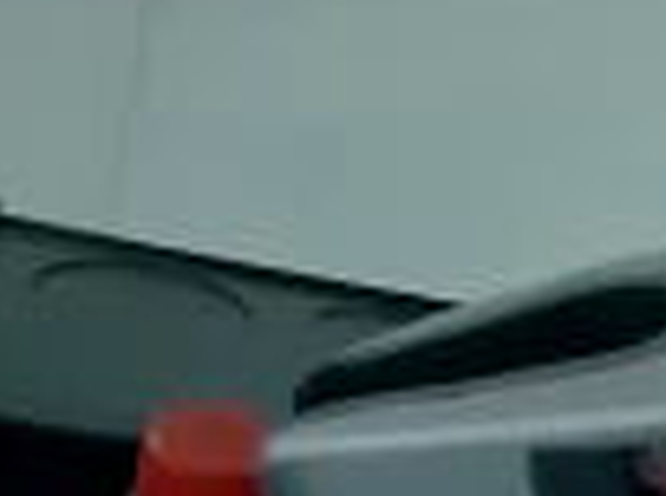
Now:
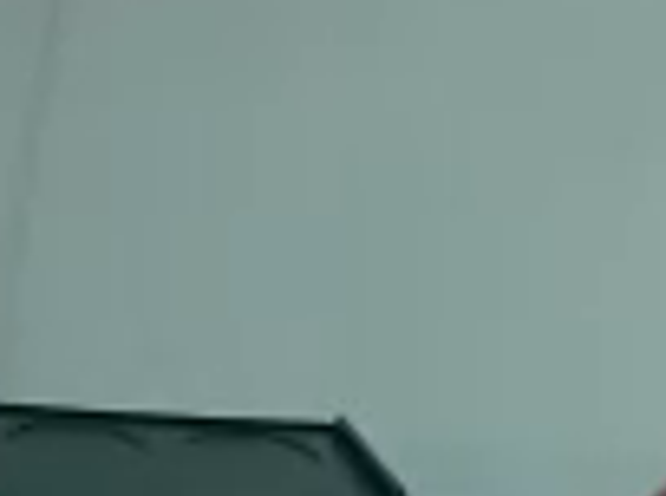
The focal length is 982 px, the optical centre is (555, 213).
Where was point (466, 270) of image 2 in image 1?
out of view
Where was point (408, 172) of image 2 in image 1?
[634, 10]
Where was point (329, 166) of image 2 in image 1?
out of view
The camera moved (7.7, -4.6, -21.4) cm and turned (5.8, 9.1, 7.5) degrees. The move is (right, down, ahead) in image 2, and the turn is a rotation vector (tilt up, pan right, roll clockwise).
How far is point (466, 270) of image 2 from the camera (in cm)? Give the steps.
Match in image 1: out of view, so can't triangulate
Depth ≈ 113.2 cm
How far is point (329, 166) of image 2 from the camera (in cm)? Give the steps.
Match in image 1: out of view, so can't triangulate
Depth ≈ 104.5 cm
